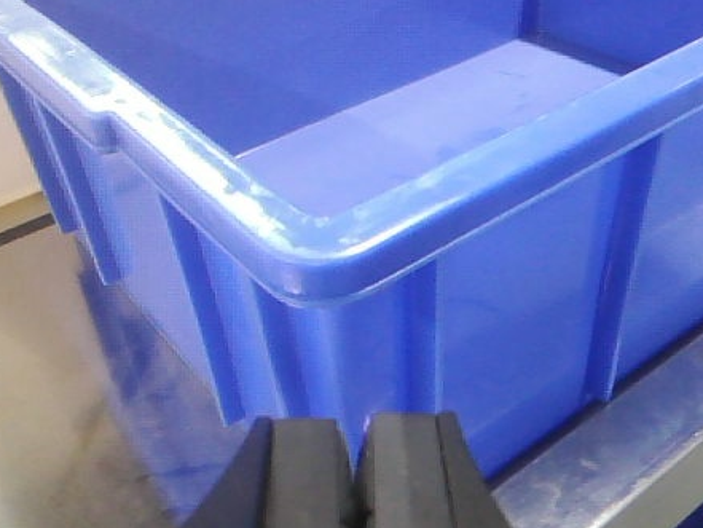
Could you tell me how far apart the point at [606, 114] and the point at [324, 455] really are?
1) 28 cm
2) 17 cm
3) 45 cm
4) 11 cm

2)

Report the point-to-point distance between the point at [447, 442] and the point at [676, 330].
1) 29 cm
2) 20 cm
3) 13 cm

1)

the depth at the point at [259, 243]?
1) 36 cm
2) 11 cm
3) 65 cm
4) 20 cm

4)

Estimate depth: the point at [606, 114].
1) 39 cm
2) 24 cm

2)

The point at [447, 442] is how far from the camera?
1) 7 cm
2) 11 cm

2)

